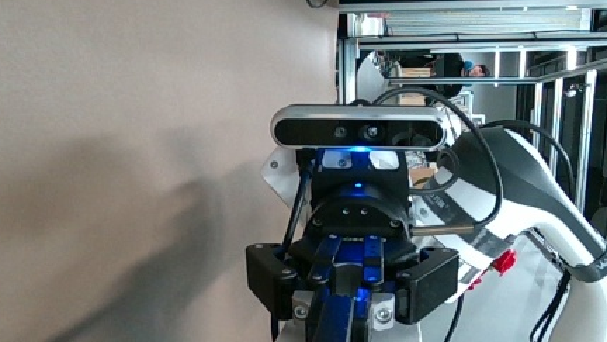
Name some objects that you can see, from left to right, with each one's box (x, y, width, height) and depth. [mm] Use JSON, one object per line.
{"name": "black cable bundle", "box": [271, 162, 42, 180], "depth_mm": 342}
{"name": "aluminum frame", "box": [337, 38, 21, 66], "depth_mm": 1743}

